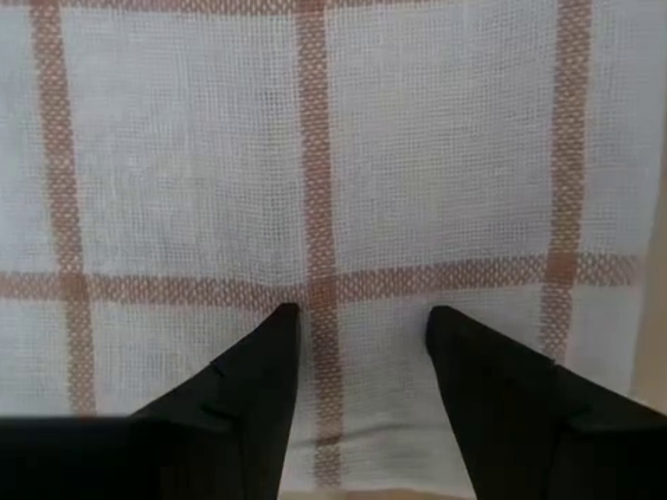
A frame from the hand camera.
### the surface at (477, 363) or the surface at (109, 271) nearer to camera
The surface at (477, 363).

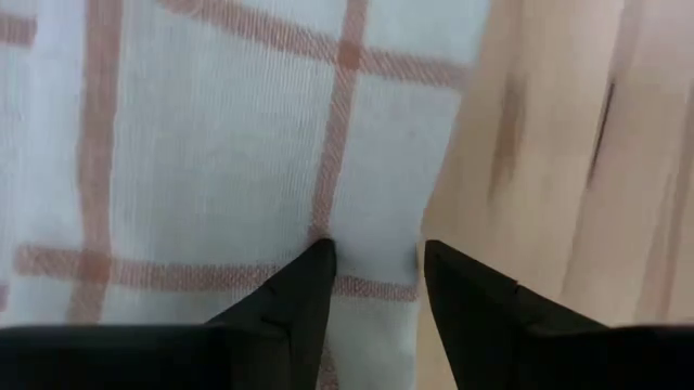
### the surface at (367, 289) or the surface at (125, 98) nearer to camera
The surface at (125, 98).

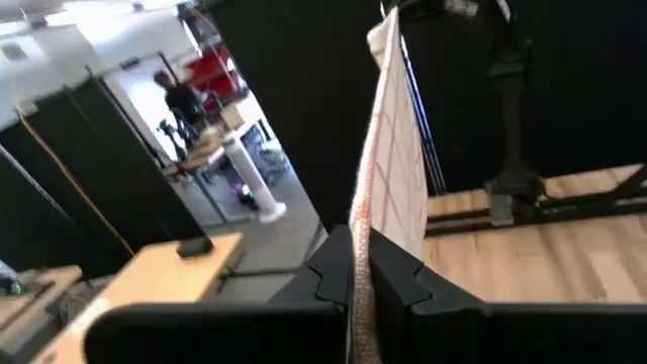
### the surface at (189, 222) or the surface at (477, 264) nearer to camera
The surface at (477, 264).

